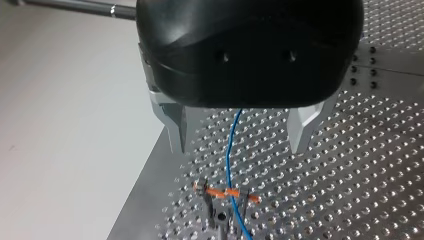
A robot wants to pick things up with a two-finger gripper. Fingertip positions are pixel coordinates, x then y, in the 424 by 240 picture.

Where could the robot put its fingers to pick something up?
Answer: [[224, 184], [233, 225]]

